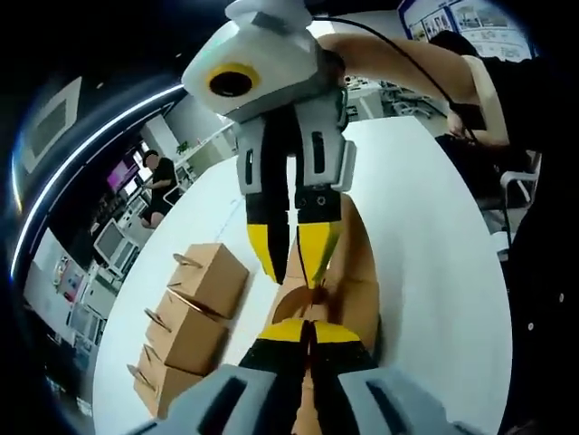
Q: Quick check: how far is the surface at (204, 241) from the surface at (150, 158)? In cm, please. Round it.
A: 230
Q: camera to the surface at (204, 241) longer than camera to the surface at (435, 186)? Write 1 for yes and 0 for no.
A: 1
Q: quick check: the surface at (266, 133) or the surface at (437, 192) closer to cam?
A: surface at (266, 133)
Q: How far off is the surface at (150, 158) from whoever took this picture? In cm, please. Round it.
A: 171
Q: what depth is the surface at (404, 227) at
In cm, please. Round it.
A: 28
